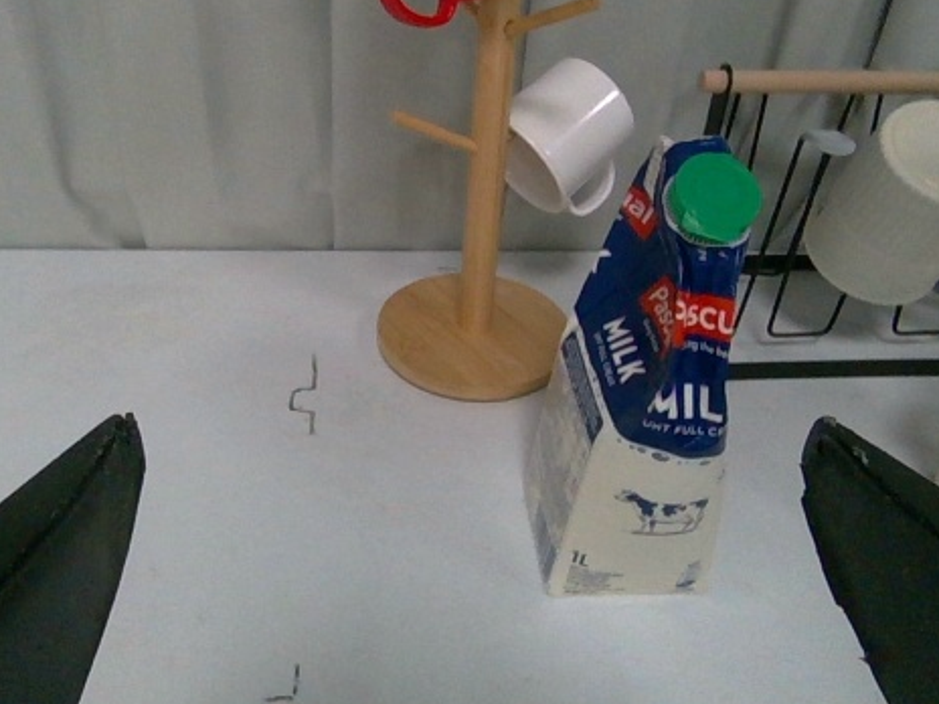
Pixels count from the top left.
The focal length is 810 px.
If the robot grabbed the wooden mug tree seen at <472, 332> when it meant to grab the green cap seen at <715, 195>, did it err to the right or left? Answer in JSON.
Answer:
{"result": "left"}
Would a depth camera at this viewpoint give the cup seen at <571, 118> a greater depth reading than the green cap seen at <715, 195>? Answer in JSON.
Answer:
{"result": "yes"}
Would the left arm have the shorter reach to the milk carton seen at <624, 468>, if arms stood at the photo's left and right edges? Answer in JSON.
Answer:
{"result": "no"}
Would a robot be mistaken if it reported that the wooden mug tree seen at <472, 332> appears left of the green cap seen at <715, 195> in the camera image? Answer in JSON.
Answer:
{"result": "no"}
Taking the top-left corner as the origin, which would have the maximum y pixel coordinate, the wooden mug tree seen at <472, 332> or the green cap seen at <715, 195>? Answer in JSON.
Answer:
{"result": "the wooden mug tree"}
